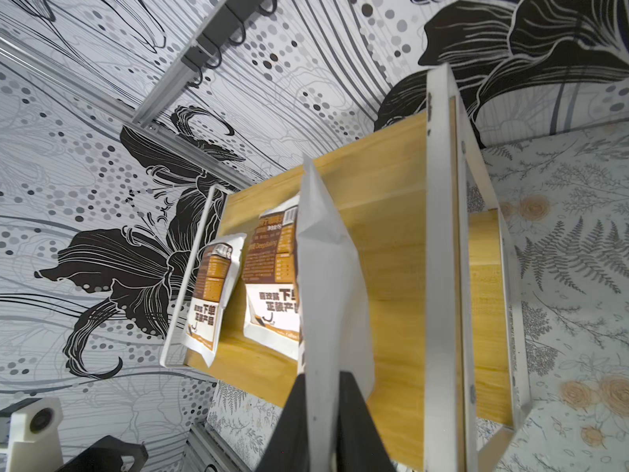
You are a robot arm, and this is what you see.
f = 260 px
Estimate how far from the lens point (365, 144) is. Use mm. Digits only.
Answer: 213
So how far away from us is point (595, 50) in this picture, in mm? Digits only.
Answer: 308
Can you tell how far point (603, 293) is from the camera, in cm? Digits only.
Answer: 32.0
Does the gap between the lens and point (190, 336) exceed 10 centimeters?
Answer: yes
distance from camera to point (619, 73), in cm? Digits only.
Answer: 32.1
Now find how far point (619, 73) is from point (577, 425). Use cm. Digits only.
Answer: 41.2
